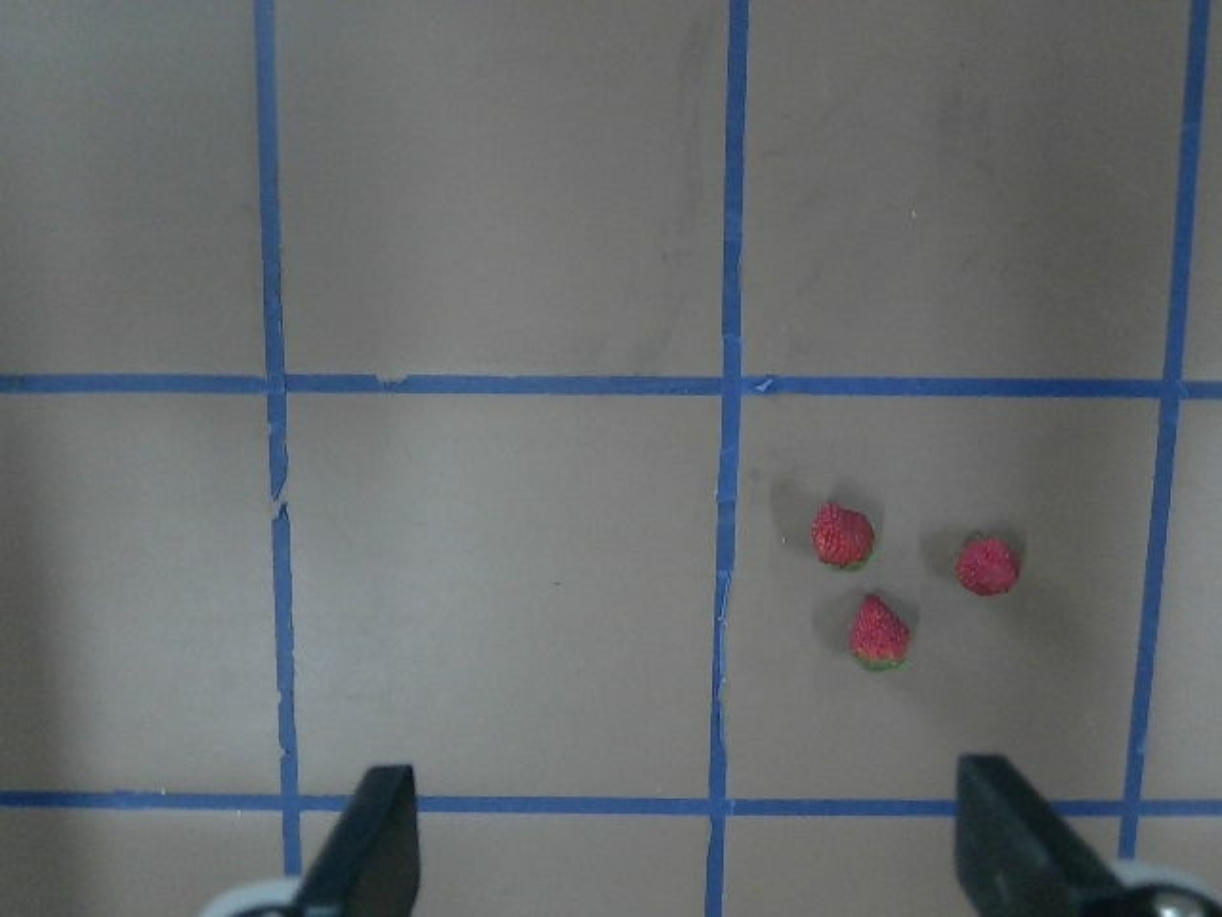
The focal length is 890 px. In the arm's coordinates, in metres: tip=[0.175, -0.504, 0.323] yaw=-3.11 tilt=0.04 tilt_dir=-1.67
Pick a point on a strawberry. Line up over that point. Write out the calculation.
Strawberry: pixel (881, 639)
Spot straight below the gripper: (639, 531)
Gap right in the image ≈ 0.126 m
Gap up in the image ≈ -0.057 m
Image right, in the arm's axes = (cos(yaw), sin(yaw)) = (cos(-3.11), sin(-3.11)) = (-1.000, -0.032)
Image up, in the arm's axes = (-sin(yaw), cos(yaw)) = (0.032, -1.000)
Move = gap right * image right + gap up * image up = 0.126 * (-1.000, -0.032) + (-0.057) * (0.032, -1.000) = (-0.128, 0.053) m
New position = tip + move = (0.175, -0.504) + (-0.128, 0.053) = (0.047, -0.451) m
Distance to move = sqrt((-0.128)^2 + 0.053^2) = 0.139 m
Lined up before moving (within 0.02 m)? 0.139 >= 0.02, so no
